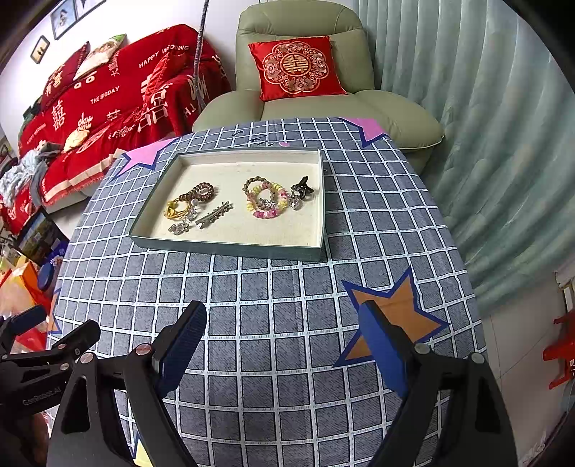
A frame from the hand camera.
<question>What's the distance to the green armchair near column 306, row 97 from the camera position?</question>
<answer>That's 32.7 inches.</answer>
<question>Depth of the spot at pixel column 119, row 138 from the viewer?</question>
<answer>About 31.6 inches from the camera.</answer>
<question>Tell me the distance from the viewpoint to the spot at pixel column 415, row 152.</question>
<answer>Maybe 27.1 inches.</answer>
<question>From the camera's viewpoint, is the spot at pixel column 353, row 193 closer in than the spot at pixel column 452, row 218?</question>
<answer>Yes</answer>
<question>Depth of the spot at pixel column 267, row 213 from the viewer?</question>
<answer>Its depth is about 12.6 inches.</answer>
